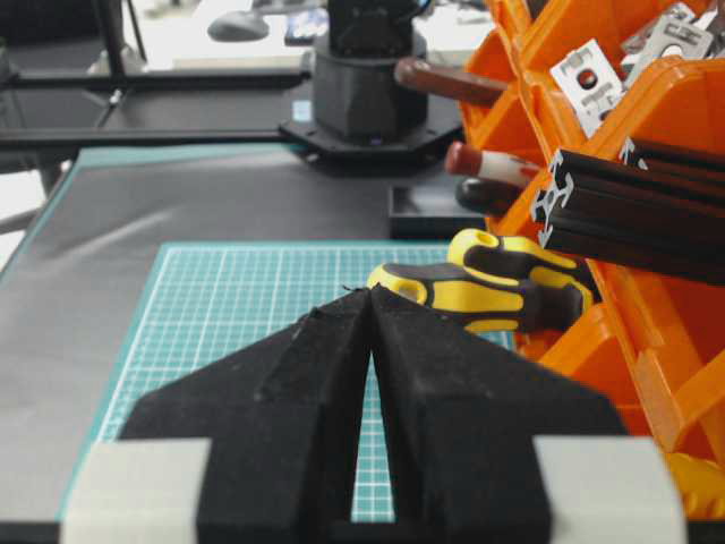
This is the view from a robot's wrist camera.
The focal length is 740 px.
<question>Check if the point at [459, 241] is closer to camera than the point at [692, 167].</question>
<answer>No.</answer>
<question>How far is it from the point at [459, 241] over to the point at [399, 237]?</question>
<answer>30 cm.</answer>
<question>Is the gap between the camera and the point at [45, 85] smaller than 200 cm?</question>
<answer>Yes.</answer>
